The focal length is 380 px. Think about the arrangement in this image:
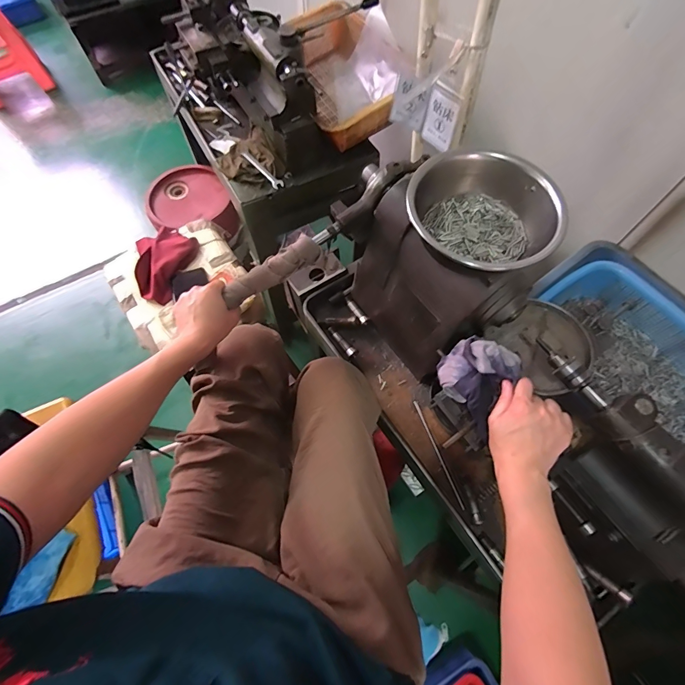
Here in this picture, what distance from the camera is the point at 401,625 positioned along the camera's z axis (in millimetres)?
403

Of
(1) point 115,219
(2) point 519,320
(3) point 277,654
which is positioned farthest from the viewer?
(1) point 115,219

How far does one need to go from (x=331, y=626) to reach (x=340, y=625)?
0.011 meters

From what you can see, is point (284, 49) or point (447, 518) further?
point (447, 518)

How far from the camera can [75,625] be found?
26.6 centimetres

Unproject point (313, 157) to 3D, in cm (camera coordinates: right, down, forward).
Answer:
(-7.0, -45.3, 92.4)

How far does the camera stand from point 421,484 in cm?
119.8

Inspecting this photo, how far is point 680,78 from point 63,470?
0.946 meters

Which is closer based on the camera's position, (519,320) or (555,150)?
(519,320)

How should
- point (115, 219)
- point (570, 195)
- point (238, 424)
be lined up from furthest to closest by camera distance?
point (115, 219) > point (570, 195) > point (238, 424)

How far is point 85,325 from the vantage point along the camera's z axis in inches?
59.97

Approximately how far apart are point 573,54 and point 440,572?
1310mm

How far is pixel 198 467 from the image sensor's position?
49.0 centimetres

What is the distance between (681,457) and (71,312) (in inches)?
75.59

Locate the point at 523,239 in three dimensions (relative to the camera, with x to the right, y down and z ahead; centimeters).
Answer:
(23.3, -13.2, 48.7)

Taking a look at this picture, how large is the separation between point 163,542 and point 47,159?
8.149 ft

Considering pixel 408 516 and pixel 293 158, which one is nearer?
pixel 293 158

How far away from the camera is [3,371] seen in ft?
4.794

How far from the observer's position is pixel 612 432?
17.17 inches

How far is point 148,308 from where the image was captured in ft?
2.597

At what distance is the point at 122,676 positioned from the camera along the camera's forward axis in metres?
0.217

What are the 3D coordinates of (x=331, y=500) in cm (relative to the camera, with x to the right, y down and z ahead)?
(-1.3, 19.3, 46.2)

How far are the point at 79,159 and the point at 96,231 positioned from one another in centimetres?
41.0
